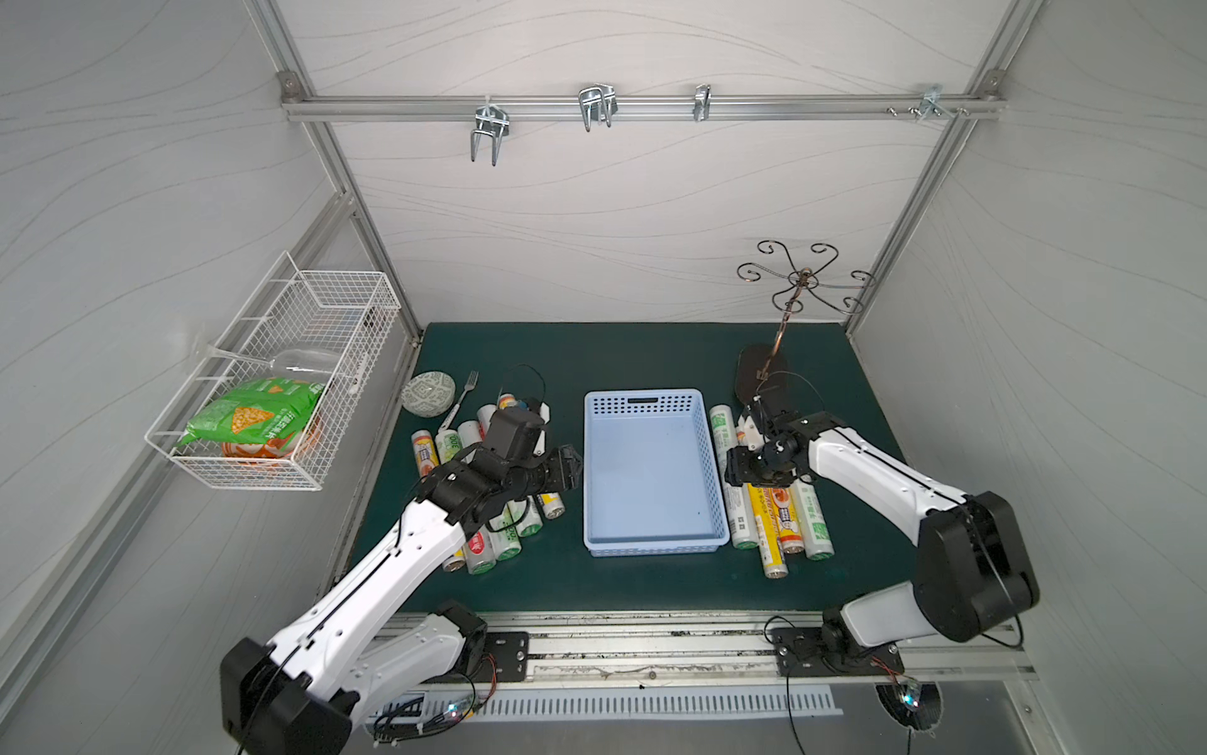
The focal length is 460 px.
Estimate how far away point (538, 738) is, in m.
0.685
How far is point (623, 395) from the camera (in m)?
1.006
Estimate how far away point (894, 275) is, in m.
1.106
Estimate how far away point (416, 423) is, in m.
1.040
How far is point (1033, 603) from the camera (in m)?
0.452
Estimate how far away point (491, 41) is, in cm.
76.4
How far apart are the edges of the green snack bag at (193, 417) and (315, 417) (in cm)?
12.3
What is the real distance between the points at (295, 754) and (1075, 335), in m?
1.036
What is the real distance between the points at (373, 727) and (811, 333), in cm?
124.8
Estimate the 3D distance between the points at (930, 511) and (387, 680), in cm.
60.4
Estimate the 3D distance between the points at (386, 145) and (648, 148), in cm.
50.7
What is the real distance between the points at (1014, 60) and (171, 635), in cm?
150.1
